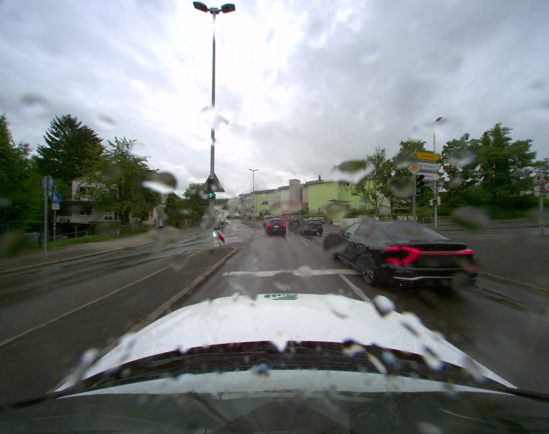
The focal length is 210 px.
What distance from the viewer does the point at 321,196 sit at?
5620 centimetres

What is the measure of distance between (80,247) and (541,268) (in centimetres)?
1862

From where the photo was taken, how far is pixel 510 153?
29908 millimetres

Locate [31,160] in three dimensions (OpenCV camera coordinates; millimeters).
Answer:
(-11710, -2604, 9744)

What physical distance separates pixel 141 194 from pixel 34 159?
15759mm

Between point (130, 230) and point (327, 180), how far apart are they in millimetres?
44191

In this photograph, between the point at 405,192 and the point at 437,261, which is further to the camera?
the point at 405,192

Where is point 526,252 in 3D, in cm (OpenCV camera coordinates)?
(872, 127, 721)

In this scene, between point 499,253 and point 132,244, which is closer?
point 499,253

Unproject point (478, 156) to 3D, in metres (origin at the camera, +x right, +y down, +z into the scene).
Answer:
(29.54, -8.59, 30.28)

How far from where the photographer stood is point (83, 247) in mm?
11371

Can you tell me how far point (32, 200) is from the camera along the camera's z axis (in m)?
9.51

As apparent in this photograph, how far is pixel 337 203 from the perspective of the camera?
2104 inches

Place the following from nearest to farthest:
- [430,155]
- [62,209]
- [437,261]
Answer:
[437,261]
[430,155]
[62,209]

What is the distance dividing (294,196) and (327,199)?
982 cm

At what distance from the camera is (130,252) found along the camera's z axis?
405 inches

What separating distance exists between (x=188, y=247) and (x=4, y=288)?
756cm

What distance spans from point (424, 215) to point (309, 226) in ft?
76.7

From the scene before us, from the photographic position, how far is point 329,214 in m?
44.0

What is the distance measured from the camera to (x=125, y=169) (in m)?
23.0

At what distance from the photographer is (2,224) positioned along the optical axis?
9.15 meters

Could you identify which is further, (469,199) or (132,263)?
(469,199)

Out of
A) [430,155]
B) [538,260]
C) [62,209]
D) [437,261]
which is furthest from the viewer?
[62,209]
